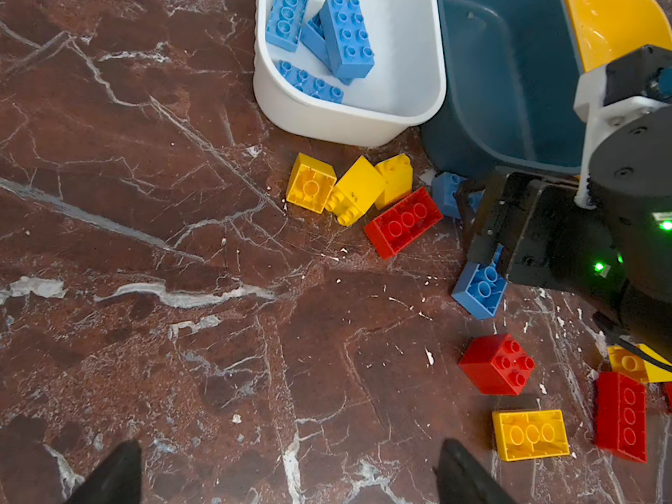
The lateral shift required before the jaws line up with the yellow block at pixel x=530, y=433 is 19.7 cm right.
The lateral shift required before the jaws line up with the small yellow brick at pixel x=395, y=167 is 9.2 cm right.
The lateral shift required before the jaws line up with the blue brick at pixel x=342, y=21 is 4.7 cm right.
The small yellow brick at pixel x=395, y=167 lies ahead of the gripper tips, along the gripper axis, by 27.3 cm.
The tool-frame vertical offset from the gripper line to the blue brick at pixel x=342, y=21 comes out to 7.8 cm up.
Measured along the approach axis, the fingertips are short of the yellow block at pixel x=530, y=433 by 16.5 cm.
